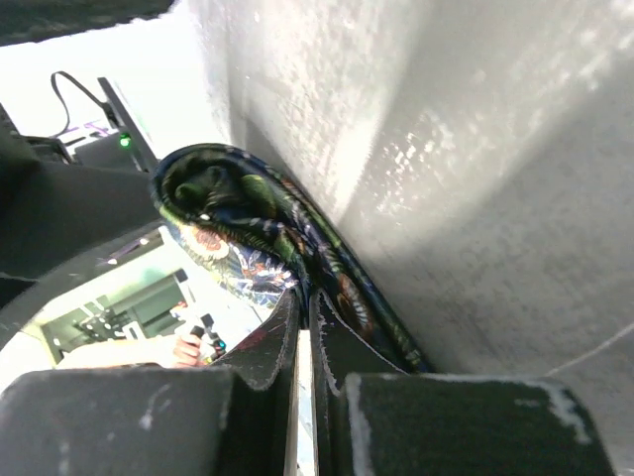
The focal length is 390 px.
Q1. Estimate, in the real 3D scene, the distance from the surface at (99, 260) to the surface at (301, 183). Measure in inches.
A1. ~4.1 in

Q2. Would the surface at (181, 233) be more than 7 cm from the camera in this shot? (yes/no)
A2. yes

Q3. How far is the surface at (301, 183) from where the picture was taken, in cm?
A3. ~12.9 cm

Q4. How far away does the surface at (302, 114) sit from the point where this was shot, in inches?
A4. ~4.2 in

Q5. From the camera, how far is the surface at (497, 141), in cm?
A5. ~5.9 cm

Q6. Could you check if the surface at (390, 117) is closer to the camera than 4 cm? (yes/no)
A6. no

